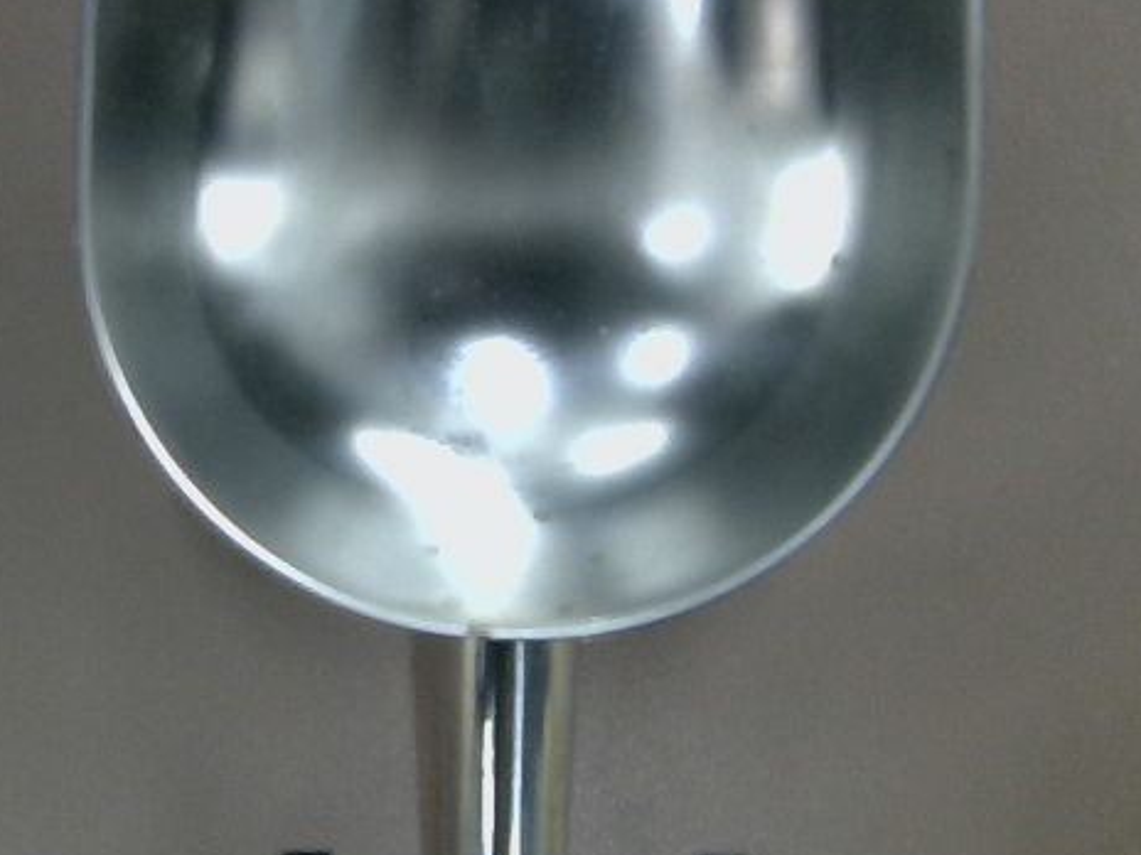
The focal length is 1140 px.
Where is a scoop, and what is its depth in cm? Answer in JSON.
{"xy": [532, 111], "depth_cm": 15.5}
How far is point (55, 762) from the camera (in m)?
0.194
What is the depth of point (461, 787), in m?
0.191
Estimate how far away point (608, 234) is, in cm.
15.4
